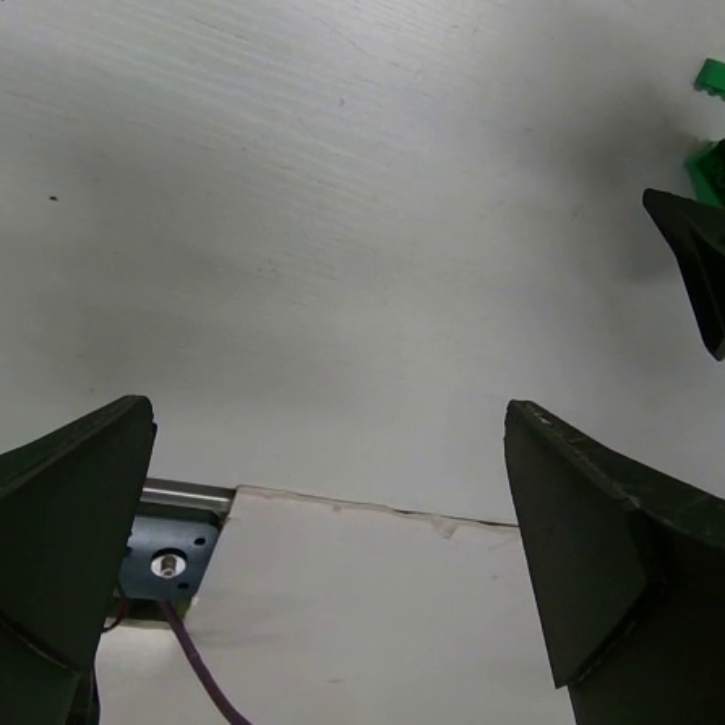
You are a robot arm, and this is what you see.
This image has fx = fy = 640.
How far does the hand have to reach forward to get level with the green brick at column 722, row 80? 17.5 cm
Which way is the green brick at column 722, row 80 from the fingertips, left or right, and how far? right by 16.3 cm
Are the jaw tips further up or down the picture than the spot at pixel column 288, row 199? down
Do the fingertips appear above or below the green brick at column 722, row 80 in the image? below
